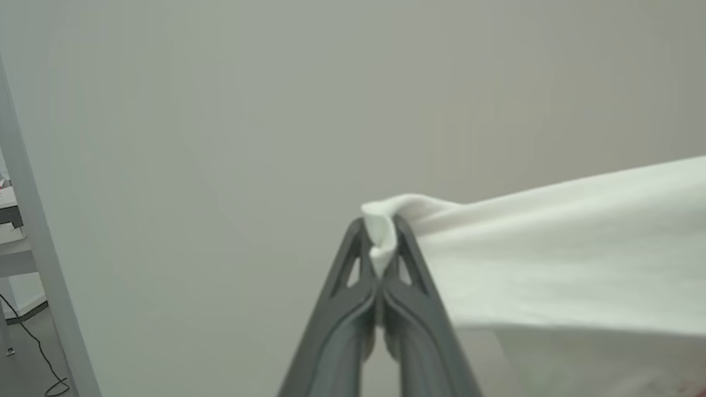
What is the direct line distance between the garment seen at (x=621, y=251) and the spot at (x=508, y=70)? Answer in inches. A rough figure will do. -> That's roughly 14 inches.
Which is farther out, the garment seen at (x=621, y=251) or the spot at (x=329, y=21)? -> It would be the spot at (x=329, y=21).
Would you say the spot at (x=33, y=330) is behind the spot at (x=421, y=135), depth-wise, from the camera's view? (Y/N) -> Y
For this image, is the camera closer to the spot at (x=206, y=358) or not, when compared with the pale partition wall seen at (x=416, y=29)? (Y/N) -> N
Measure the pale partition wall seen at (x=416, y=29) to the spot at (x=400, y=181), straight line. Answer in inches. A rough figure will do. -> roughly 6 inches
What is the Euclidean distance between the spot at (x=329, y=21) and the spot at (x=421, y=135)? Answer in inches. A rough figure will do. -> Estimated: 6 inches.
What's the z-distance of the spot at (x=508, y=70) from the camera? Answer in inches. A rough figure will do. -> 17 inches, roughly.
